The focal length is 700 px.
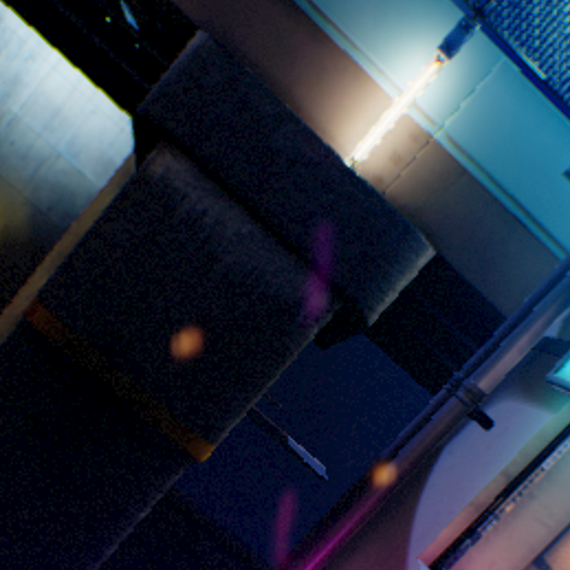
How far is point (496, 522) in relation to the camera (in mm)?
4984

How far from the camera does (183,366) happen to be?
9.88m

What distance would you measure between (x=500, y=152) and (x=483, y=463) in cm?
628

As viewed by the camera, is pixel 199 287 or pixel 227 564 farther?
pixel 227 564

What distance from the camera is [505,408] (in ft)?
19.1

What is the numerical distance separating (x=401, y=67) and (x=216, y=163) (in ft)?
9.81

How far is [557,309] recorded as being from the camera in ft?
19.1

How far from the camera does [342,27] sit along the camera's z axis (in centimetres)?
1054

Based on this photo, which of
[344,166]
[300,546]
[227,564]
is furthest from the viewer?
[227,564]

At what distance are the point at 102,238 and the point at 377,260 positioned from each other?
12.3ft

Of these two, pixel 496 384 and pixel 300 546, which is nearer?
pixel 496 384

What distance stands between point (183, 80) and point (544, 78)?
4.93 metres

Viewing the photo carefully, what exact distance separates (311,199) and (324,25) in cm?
253

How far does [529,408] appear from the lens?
542cm

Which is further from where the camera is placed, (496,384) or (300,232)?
(300,232)

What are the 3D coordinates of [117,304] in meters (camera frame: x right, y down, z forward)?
(-2.30, 0.35, 9.89)

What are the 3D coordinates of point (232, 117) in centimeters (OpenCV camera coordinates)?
(-67, -206, 976)

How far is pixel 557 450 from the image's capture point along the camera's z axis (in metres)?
4.89

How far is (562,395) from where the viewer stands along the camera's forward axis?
16.8ft

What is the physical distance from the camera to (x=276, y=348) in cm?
990

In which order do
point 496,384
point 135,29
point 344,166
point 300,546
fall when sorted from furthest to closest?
point 135,29 > point 344,166 > point 300,546 > point 496,384

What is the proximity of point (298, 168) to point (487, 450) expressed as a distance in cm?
532

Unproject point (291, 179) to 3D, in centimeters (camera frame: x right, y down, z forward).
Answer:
(10, -130, 976)
